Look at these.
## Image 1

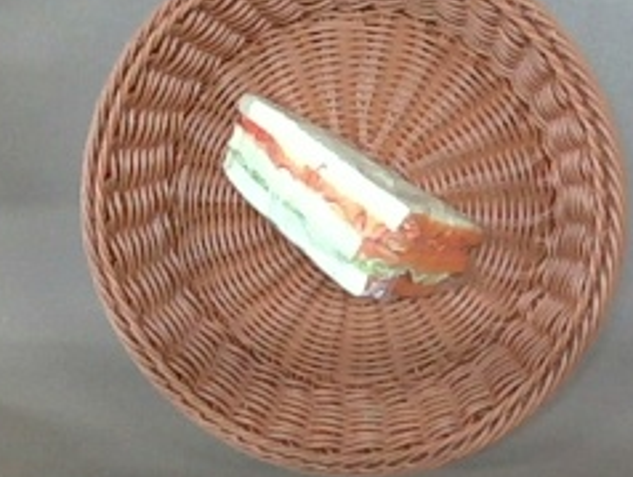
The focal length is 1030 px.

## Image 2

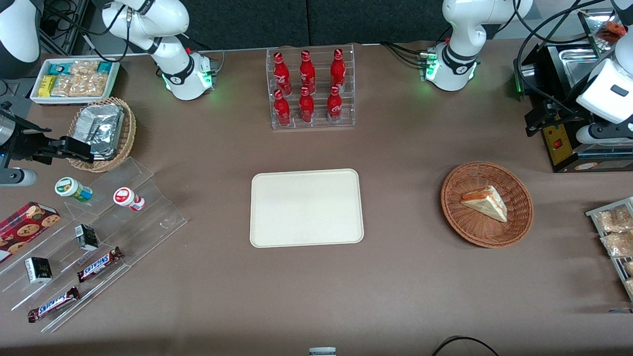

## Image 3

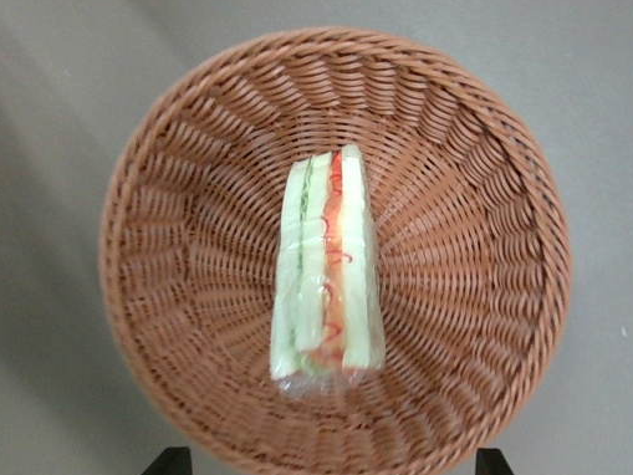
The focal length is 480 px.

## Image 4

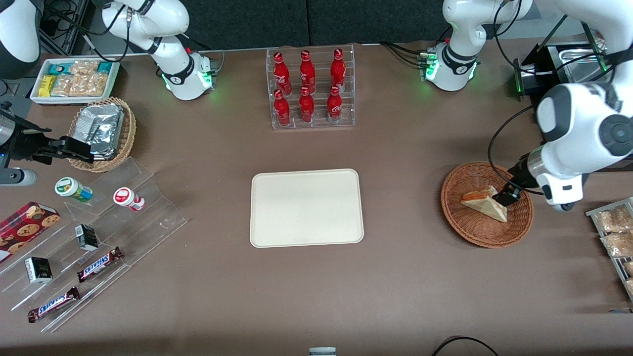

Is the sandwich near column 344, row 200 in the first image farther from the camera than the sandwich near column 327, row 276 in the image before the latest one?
Yes.
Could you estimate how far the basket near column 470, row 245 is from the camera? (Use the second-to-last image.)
Approximately 32.7 cm.
